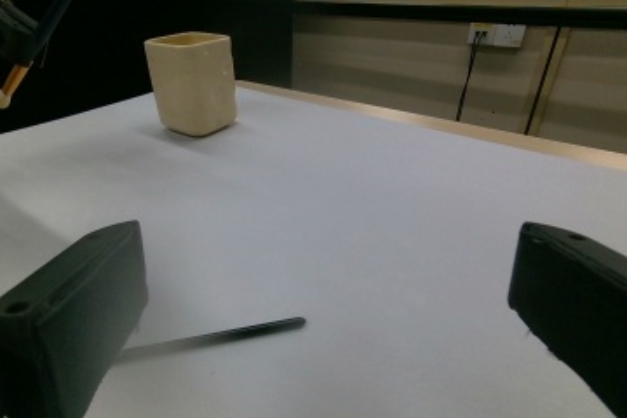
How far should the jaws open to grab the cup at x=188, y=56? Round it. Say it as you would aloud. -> ten centimetres
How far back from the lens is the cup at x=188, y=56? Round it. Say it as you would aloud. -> forty-two centimetres
